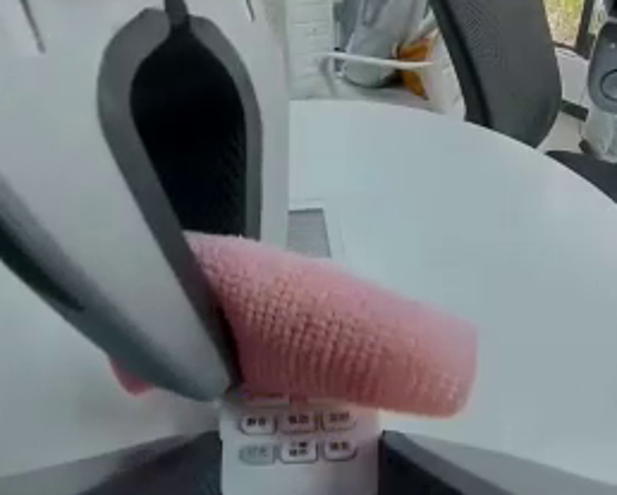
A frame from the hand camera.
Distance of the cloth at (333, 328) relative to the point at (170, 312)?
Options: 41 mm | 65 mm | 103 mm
41 mm

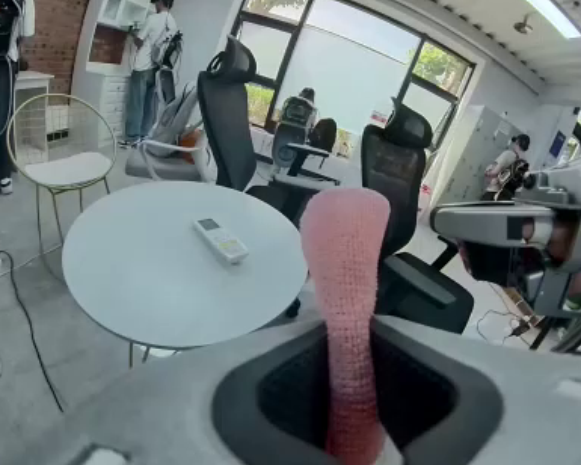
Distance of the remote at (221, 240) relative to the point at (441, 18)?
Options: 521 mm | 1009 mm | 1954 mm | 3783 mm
3783 mm

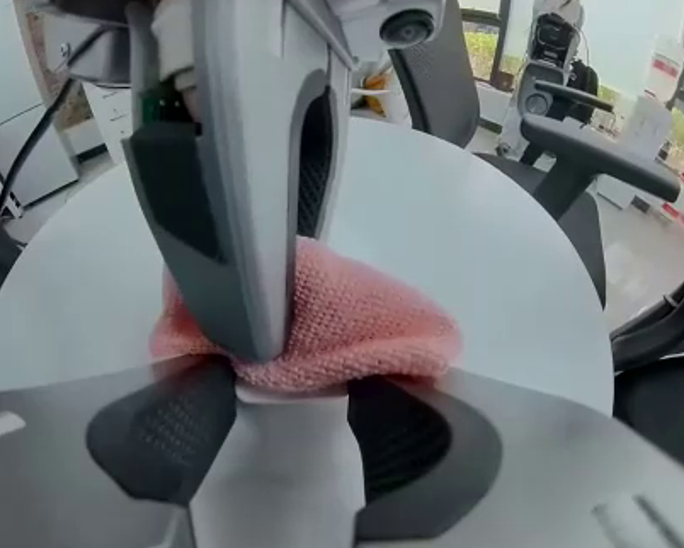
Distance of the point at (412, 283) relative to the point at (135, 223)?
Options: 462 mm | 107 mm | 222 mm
222 mm

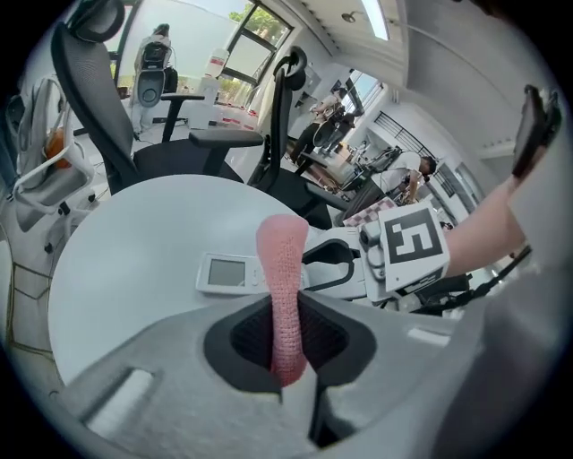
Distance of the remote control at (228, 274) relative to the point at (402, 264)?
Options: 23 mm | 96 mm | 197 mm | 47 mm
197 mm

